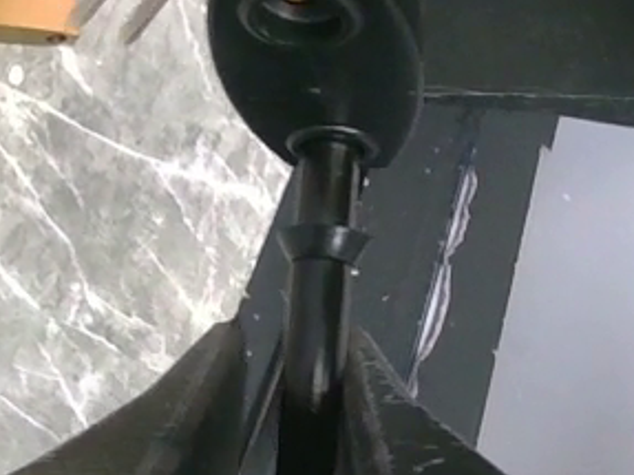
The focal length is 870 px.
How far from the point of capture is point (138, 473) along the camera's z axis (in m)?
0.085

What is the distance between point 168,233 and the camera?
1.267ft

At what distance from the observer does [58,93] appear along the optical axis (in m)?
0.370

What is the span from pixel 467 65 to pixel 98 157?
10.44 inches

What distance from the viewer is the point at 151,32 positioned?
403 millimetres

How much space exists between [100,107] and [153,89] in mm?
29

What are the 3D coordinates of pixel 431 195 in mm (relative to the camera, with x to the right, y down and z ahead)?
(64, -23, 482)

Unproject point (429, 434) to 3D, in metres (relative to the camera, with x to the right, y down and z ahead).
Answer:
(0.013, 0.022, 0.098)

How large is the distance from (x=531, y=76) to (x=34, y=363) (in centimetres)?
26.1

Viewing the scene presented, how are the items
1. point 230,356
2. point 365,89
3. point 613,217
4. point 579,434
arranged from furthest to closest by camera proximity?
point 613,217, point 579,434, point 230,356, point 365,89

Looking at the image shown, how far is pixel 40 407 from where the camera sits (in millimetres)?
337

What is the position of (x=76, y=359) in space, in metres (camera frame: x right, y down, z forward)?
(-0.097, 0.049, 0.350)

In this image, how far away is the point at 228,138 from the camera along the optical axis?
416 millimetres

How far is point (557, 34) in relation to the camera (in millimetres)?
137

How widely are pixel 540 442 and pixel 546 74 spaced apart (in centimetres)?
39.4

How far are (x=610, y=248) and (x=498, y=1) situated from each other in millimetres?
465

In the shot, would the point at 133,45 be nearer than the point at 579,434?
Yes

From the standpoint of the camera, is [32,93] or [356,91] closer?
[356,91]

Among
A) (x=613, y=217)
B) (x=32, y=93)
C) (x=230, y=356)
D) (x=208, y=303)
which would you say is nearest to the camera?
(x=230, y=356)

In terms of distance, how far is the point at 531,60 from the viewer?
136 mm

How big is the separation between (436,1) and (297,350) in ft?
0.207

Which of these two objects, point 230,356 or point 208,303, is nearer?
point 230,356

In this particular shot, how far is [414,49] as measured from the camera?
0.102m
